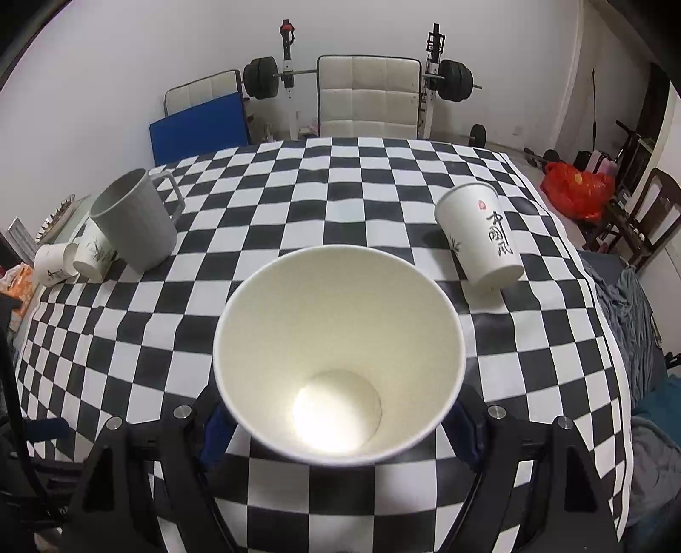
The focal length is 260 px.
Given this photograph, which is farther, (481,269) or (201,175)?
(201,175)

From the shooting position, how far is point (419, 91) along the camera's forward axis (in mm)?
779

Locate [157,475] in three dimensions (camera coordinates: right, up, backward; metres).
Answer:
(-0.153, -0.158, -0.139)

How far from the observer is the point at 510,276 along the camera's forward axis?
0.662 feet

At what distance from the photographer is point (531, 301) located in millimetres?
223

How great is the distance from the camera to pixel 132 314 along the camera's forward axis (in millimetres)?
228

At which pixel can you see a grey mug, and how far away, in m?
(136,221), 0.213 m

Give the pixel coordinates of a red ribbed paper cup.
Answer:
[338,353]

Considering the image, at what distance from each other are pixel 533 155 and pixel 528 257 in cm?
279.6

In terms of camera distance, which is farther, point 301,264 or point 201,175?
point 201,175

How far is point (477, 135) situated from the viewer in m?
1.813

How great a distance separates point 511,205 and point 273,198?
342 millimetres

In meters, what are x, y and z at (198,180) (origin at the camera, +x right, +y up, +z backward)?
(-0.237, 0.185, -0.372)

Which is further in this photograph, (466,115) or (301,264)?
(466,115)

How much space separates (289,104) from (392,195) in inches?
71.86

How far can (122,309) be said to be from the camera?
23.3 centimetres

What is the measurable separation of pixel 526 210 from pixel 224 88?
4.082 feet

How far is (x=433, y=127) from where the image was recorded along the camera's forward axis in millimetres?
1966

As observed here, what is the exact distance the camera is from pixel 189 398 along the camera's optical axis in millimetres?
183
